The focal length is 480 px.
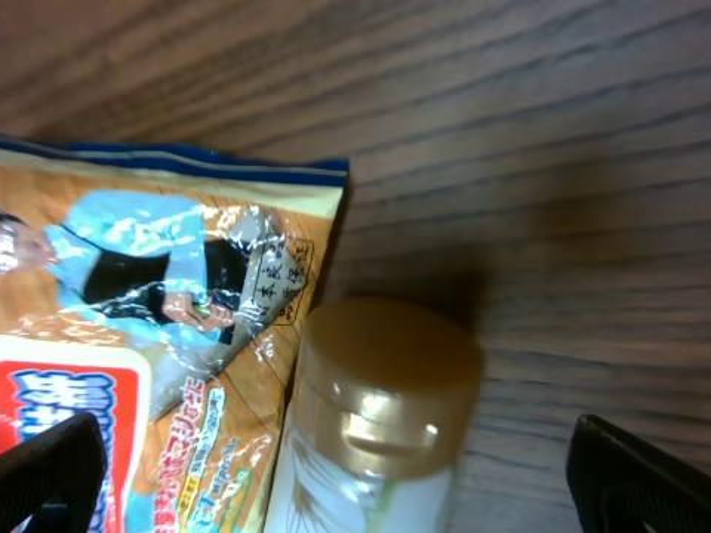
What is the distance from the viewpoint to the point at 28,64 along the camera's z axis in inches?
7.00

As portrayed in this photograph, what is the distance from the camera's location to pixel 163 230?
134mm

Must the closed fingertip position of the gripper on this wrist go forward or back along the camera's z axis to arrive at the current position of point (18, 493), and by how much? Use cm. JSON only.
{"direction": "back", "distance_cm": 2.6}

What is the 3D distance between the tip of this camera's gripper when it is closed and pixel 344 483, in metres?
0.024

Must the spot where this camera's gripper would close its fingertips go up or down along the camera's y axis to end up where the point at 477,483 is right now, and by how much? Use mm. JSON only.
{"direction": "down", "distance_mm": 36}

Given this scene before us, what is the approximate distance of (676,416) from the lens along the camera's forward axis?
5.30 inches

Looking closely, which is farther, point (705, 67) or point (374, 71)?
point (374, 71)

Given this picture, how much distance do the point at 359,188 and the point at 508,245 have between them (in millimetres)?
47

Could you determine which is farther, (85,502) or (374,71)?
(374,71)

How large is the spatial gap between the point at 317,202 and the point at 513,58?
0.212 ft

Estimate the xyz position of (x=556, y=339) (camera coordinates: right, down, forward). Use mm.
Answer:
(57, 21, 140)

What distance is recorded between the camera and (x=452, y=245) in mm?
143

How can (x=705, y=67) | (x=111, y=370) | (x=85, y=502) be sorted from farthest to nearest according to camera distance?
(x=111, y=370) > (x=705, y=67) > (x=85, y=502)

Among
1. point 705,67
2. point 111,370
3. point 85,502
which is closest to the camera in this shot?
point 85,502

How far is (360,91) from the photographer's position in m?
0.141

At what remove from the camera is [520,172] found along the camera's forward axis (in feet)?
0.437

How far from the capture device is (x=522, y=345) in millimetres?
143

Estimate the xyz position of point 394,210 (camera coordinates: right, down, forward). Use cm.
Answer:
(1.2, -1.7, 14.6)

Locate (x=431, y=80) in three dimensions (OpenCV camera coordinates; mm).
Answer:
(21, -52, 135)

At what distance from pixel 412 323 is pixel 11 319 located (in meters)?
0.112

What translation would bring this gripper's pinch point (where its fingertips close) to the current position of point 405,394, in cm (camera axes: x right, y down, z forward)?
(1.5, -0.6, 1.1)

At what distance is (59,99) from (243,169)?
90 mm

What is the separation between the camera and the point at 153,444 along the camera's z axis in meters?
0.143

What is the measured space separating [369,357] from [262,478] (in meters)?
0.065

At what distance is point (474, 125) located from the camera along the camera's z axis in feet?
0.439

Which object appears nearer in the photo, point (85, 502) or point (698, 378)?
point (85, 502)
